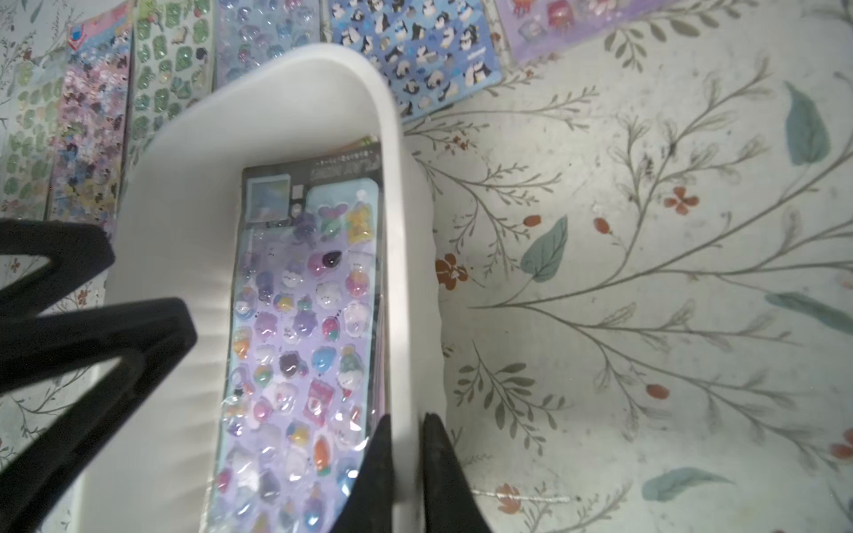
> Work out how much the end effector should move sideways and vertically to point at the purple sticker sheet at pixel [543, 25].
Correction is 7.0 centimetres right and 12.3 centimetres up.
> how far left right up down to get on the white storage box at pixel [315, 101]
Jog 4.2 centimetres left and 8.8 centimetres up.
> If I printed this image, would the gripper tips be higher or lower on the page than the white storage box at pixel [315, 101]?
In the image, the gripper tips appear lower than the white storage box at pixel [315, 101].
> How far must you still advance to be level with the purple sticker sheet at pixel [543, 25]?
Something like 13.8 centimetres.
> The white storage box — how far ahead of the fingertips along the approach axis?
Roughly 7.9 centimetres.
